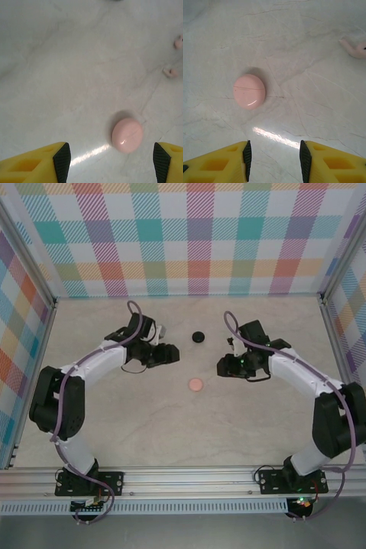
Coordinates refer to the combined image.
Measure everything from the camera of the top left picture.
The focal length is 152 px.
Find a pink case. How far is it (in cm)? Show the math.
Location: (127, 135)
Opposite edges: (119, 150), (136, 119)
Size in the image = sqrt((136 - 119)^2 + (150 - 119)^2) = 35 px
Actual size: about 4.9 cm
Distance from the camera = focal length * actual size / size in the image = 152 * 4.9 / 35 = 21.3 cm
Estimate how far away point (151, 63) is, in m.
0.250
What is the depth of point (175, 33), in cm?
28.1
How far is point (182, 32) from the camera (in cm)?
29.3
